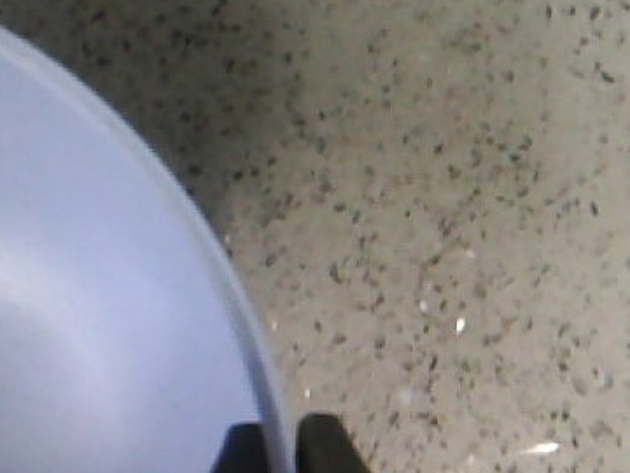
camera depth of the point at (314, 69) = 19 centimeters
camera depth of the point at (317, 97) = 19 centimeters
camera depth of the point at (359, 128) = 19 centimeters
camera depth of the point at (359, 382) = 19 centimeters
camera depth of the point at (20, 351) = 15 centimeters
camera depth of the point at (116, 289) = 14 centimeters
